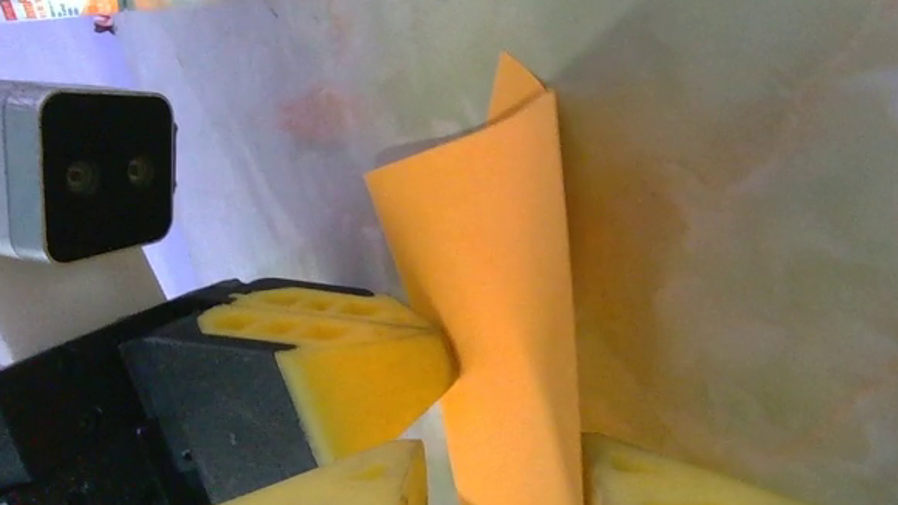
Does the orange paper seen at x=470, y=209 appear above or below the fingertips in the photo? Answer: In the photo, the orange paper seen at x=470, y=209 is above the fingertips.
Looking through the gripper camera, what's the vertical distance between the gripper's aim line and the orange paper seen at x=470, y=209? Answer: Looks like 2.5 centimetres up.
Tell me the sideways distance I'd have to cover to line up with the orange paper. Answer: Approximately 0.5 centimetres left.
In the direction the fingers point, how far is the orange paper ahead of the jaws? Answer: That'd be 4.2 centimetres.
